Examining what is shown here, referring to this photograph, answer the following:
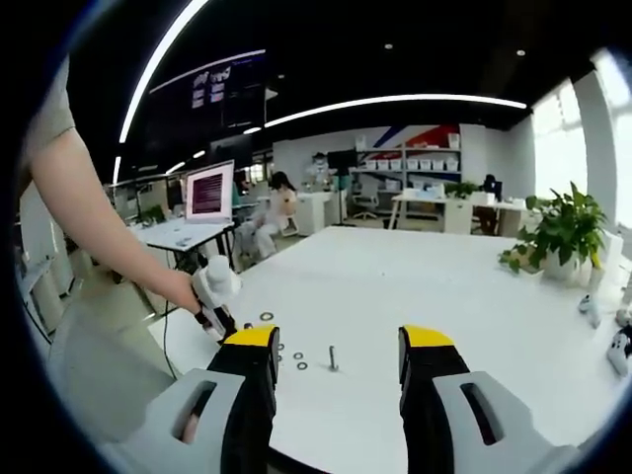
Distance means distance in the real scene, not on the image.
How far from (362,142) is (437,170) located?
2.200 metres

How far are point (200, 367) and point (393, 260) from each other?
718 mm

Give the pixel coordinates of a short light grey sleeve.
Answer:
(53, 117)

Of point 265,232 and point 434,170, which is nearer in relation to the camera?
point 265,232

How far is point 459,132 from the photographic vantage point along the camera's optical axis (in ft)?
13.596

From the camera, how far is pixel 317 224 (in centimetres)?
397.6

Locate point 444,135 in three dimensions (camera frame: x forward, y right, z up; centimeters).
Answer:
(439.1, 285.0, 257.7)

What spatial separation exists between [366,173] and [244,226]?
407.2cm

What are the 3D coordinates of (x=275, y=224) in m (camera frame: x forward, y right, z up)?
(2.497, -0.721, 0.139)

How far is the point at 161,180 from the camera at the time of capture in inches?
153.87

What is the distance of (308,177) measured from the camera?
5695 mm

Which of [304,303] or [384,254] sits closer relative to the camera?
[304,303]

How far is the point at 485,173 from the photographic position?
13.195 feet

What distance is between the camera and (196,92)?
551mm

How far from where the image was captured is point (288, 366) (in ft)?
1.065

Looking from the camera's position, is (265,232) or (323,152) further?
(323,152)

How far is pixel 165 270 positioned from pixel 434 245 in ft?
3.282

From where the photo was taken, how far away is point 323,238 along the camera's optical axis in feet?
3.731
